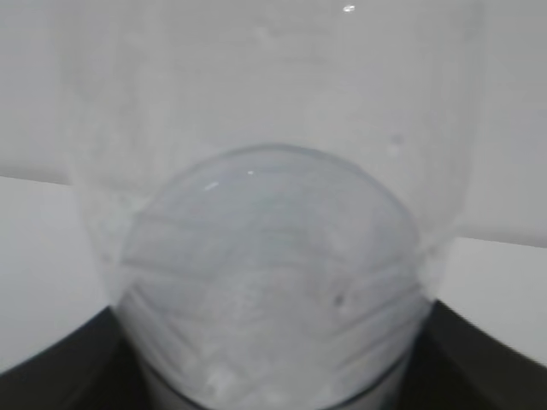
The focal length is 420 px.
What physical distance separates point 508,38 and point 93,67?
12.57 inches

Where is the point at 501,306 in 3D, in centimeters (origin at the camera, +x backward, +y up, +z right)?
(-31.1, -8.6, 16.6)

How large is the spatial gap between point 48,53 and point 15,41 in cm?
2.7

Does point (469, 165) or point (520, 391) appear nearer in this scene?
point (520, 391)

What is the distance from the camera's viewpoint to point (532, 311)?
30.8 cm

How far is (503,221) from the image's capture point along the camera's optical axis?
1.263ft

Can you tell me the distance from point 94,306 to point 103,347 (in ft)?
0.786

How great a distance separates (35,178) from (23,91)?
3.74 inches

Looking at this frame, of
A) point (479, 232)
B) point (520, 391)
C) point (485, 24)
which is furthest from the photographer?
point (479, 232)

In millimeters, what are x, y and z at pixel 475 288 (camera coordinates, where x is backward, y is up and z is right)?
(-326, -76, 154)

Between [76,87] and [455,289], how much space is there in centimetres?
35.0

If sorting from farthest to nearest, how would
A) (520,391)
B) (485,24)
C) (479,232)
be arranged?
1. (479,232)
2. (485,24)
3. (520,391)

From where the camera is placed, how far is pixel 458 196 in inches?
14.72

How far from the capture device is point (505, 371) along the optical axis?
6.9 cm

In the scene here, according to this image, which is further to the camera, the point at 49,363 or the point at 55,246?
the point at 55,246

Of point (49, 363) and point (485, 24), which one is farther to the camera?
point (485, 24)

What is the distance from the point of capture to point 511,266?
34.9 cm

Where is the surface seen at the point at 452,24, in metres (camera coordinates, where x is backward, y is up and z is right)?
(-0.303, 0.118, 0.127)

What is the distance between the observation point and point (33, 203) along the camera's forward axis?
38.6 centimetres

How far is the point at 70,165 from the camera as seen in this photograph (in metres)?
0.407

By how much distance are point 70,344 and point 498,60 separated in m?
0.330

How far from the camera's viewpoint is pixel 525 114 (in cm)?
32.8

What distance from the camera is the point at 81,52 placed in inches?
13.60
